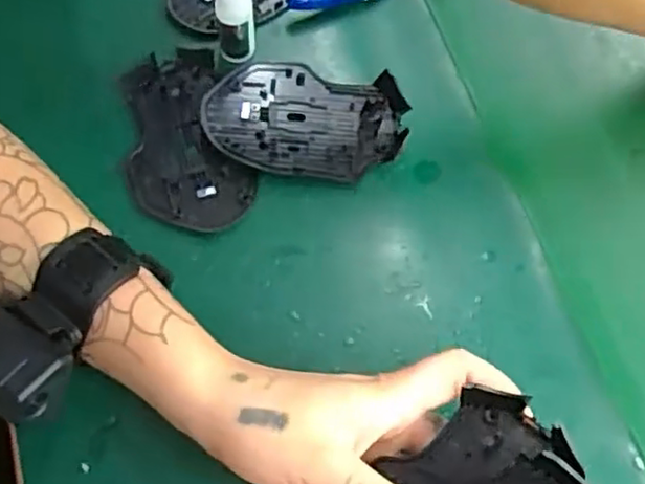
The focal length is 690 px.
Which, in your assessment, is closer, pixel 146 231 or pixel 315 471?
pixel 315 471

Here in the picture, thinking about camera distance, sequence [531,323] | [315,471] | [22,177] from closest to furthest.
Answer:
[315,471] → [22,177] → [531,323]

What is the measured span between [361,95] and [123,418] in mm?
230

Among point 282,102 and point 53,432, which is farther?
point 282,102

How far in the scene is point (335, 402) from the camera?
0.957 ft

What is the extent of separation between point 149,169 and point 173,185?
20mm

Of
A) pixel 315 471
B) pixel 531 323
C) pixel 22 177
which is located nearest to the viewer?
pixel 315 471

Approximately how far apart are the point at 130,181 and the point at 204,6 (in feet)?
0.429

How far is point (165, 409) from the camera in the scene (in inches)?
11.95

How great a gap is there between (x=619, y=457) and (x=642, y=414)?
0.088ft

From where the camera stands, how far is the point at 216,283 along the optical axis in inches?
15.02

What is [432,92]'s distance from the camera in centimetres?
44.8

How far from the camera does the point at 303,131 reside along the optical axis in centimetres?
41.1

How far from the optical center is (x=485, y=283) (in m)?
0.393

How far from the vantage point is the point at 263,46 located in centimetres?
44.9

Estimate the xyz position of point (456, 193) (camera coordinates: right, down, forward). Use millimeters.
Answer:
(78, -29, 413)

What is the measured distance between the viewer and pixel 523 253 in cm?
40.2

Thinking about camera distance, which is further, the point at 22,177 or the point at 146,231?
the point at 146,231

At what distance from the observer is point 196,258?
1.262 feet

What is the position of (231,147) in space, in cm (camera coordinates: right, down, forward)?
(-5.2, -5.5, 39.9)

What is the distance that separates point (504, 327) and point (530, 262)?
4.3cm

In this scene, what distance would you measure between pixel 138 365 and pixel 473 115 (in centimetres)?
26.4

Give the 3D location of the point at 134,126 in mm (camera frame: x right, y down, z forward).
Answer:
(-114, -71, 417)
